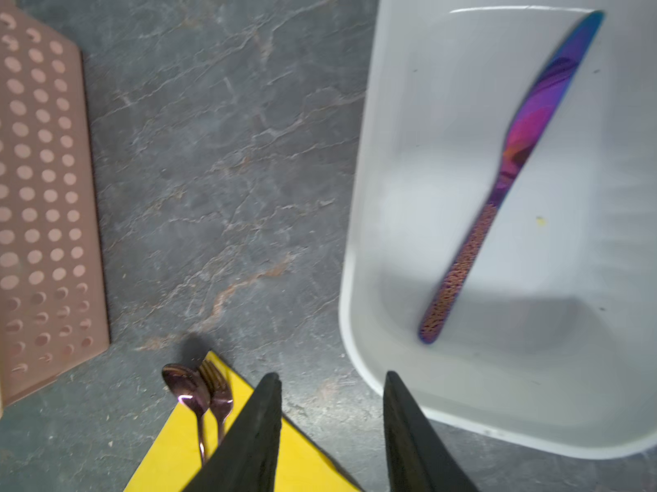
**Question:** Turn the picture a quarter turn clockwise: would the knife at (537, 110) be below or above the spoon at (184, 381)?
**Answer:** Below.

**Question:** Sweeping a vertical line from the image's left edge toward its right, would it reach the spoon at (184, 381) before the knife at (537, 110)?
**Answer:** Yes.

